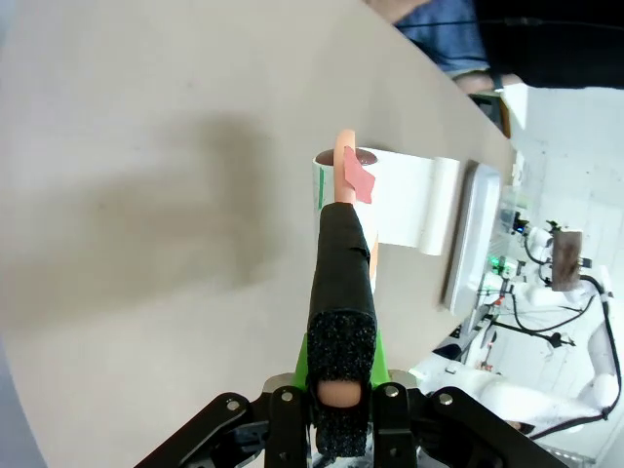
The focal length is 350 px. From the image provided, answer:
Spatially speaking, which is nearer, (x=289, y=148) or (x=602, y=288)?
(x=289, y=148)

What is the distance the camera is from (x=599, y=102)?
2.49m

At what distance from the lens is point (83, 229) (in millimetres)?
177

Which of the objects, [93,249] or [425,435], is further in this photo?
[93,249]

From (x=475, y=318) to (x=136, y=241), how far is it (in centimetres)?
221.3

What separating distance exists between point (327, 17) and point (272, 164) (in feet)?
0.51

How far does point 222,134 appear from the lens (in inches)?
9.34

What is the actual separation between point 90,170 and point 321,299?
16.2 cm

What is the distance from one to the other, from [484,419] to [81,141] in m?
0.23

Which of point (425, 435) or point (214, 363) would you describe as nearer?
point (425, 435)

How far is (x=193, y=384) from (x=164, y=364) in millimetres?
41

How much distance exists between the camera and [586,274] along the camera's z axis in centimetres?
91.3

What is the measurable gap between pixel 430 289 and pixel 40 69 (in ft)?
2.29

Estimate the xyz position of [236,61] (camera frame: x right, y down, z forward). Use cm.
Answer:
(-6.0, -13.9, 22.5)

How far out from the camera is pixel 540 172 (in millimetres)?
3062

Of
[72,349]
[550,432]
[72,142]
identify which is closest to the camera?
[72,142]

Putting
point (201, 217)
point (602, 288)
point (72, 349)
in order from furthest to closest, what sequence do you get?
1. point (602, 288)
2. point (201, 217)
3. point (72, 349)

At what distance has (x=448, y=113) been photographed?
1.819 feet

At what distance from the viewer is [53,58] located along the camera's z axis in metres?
0.13

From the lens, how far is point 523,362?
337.6cm

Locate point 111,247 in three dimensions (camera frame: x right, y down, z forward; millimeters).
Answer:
(-129, -4, 194)

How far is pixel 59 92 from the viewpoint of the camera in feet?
0.46

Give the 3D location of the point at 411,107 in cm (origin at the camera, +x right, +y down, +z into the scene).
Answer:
(12.8, -20.0, 44.6)
